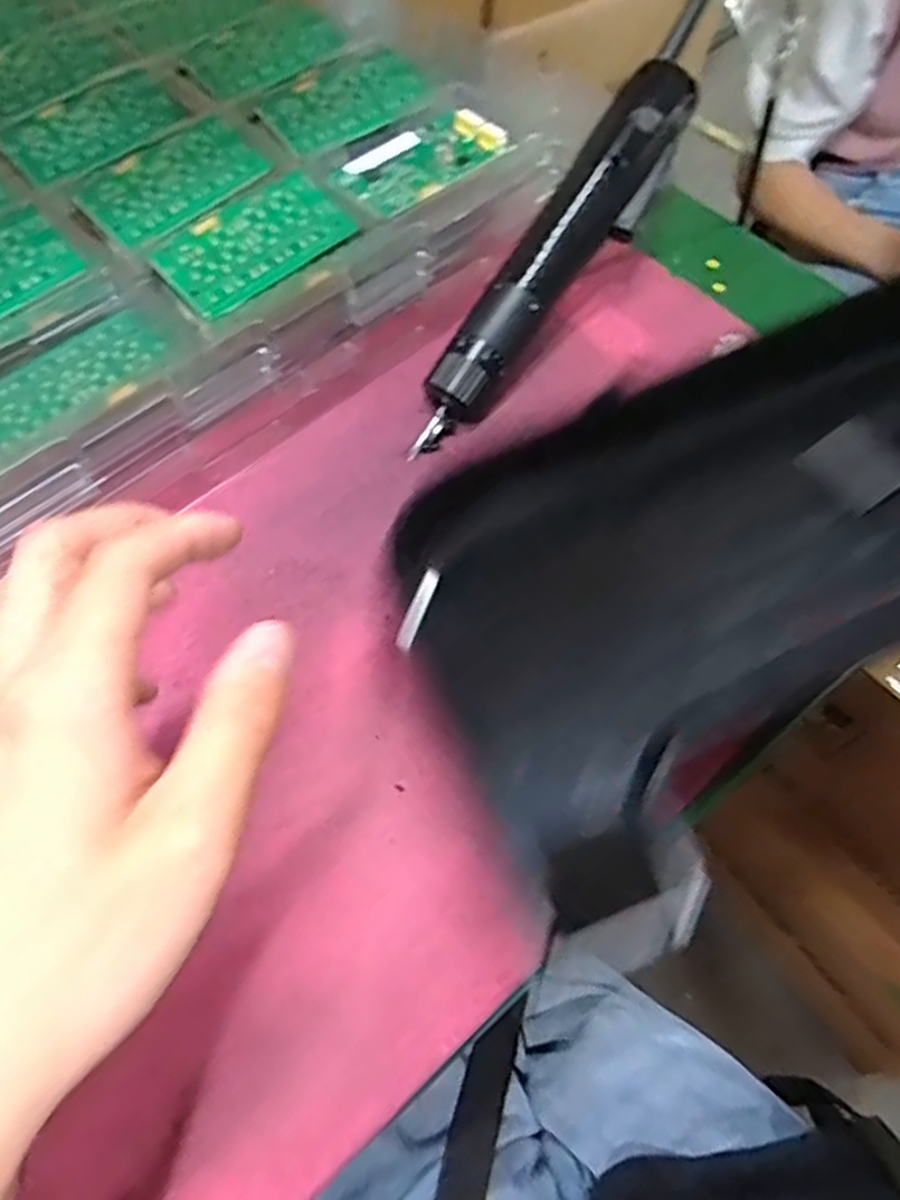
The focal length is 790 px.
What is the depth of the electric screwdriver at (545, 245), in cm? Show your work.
Edge pixels: (680, 65), (413, 459)
Real size across the line of sight ≈ 23.8 cm
Apparent size = √((680 - 413)² + (459 - 65)²) = 476 px
Distance = focal length × real size / apparent size = 790 × 23.8 / 476 = 39.5 cm
